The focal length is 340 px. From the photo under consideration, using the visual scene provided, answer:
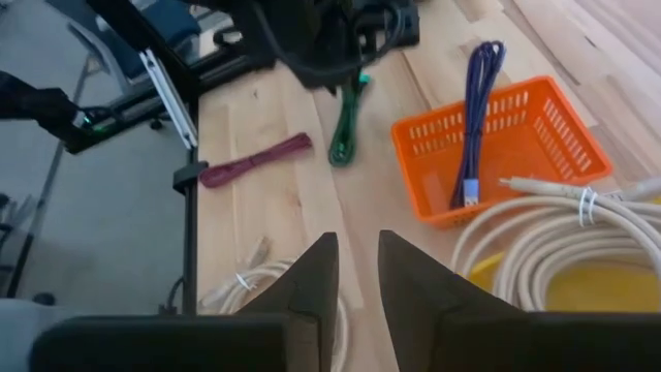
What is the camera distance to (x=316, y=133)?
17.67 inches

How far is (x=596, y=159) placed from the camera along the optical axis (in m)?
0.26

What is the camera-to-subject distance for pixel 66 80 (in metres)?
2.87

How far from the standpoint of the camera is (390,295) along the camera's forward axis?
0.09 m

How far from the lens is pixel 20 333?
64.5 centimetres

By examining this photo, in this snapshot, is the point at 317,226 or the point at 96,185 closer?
the point at 317,226

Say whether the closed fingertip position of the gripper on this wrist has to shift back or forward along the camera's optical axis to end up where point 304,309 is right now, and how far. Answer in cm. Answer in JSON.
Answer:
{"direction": "back", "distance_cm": 5.0}

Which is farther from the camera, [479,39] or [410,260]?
[479,39]

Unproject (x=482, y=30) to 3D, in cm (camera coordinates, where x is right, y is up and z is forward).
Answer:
(20.2, 20.6, 43.2)

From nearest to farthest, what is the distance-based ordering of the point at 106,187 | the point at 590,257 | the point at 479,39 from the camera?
the point at 590,257
the point at 479,39
the point at 106,187

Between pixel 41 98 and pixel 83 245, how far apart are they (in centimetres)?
158.2

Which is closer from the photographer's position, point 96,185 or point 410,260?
point 410,260

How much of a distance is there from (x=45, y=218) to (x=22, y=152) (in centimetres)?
90.1

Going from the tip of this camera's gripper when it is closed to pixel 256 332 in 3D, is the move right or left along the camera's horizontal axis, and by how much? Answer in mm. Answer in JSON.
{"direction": "left", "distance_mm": 18}

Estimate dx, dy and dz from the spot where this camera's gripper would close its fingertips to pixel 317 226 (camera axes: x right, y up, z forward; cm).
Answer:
(-2.2, -2.5, 27.5)

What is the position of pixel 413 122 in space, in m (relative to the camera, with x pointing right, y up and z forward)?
(0.087, 0.067, 0.341)

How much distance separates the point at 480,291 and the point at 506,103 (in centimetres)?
31.6

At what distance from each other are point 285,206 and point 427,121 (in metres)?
0.19

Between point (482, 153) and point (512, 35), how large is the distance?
0.18m

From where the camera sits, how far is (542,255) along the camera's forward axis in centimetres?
22.9

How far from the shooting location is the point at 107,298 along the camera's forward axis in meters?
1.57

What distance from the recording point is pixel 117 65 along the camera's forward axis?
154.9 cm

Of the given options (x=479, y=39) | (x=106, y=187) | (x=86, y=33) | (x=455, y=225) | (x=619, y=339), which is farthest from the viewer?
(x=106, y=187)

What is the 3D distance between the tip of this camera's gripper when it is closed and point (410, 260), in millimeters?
29

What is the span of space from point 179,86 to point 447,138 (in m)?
0.43

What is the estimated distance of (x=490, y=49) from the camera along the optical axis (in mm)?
301

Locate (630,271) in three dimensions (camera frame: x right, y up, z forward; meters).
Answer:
(0.238, -0.065, 0.261)
